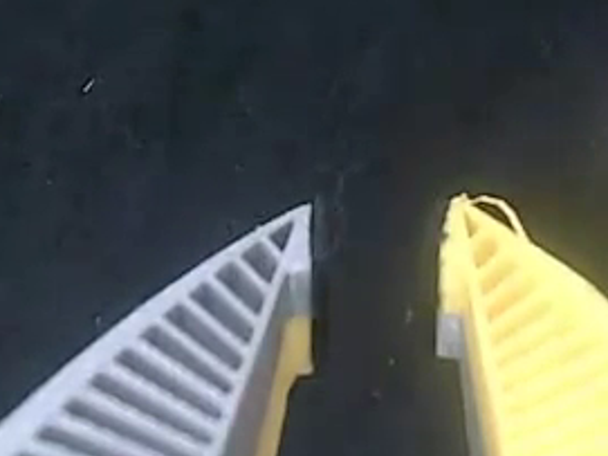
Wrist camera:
depth of pixel (232, 380): 101 millimetres
depth of pixel (600, 30): 195 millimetres
depth of pixel (252, 299): 115 millimetres
depth of pixel (566, 225): 197 millimetres
depth of pixel (126, 423): 94 millimetres
depth of pixel (326, 270): 200 millimetres
